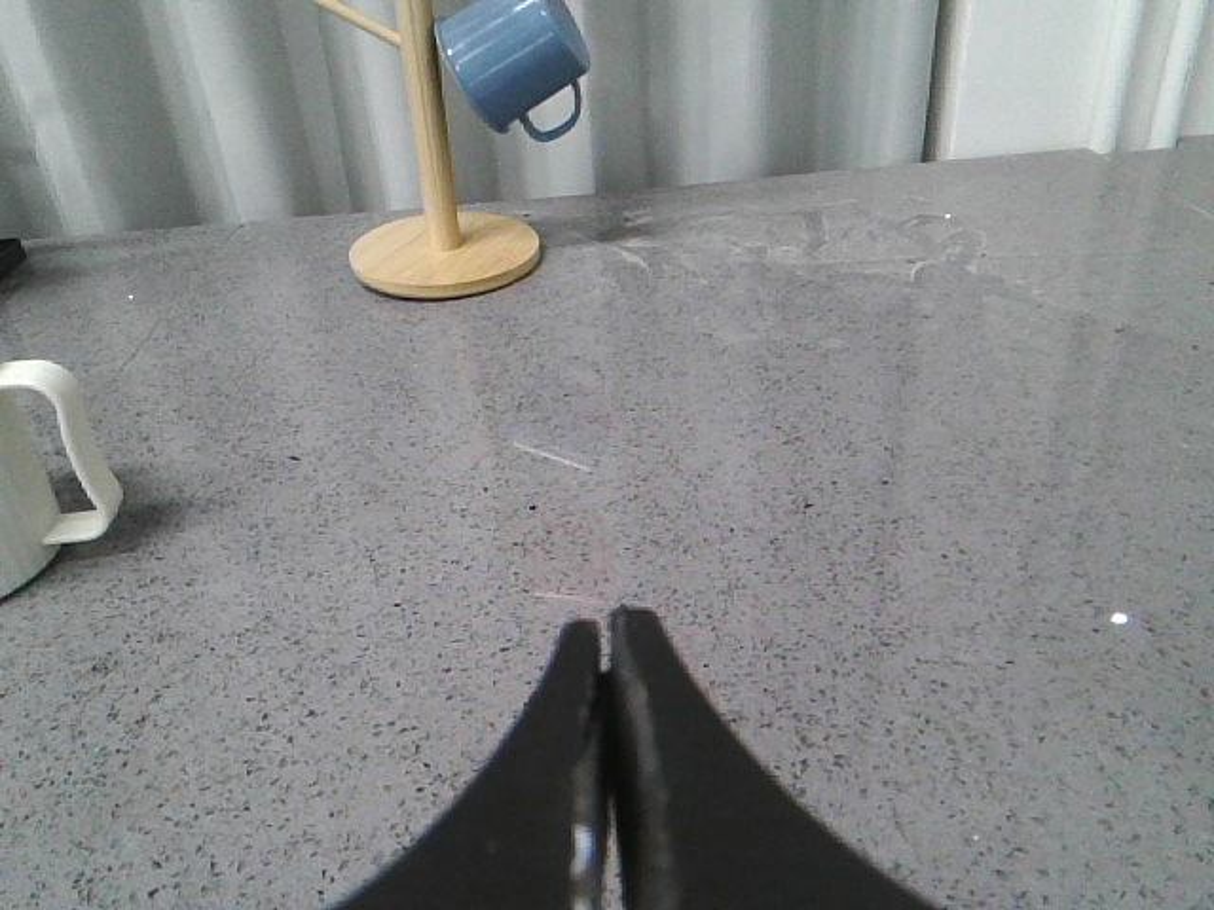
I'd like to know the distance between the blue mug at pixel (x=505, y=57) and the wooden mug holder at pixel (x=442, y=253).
13.9 cm
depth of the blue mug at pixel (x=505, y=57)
52.3 cm
